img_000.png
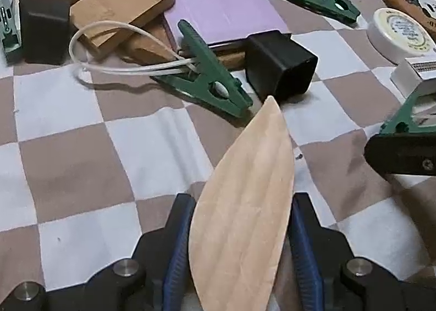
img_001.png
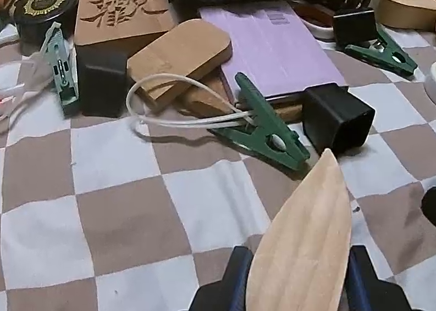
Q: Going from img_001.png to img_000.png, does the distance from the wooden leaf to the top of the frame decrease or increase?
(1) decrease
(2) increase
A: (1)
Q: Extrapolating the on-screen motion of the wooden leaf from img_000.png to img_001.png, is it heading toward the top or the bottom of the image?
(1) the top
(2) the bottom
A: (2)
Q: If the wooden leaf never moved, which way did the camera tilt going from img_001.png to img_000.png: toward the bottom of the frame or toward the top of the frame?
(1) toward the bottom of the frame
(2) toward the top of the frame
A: (1)
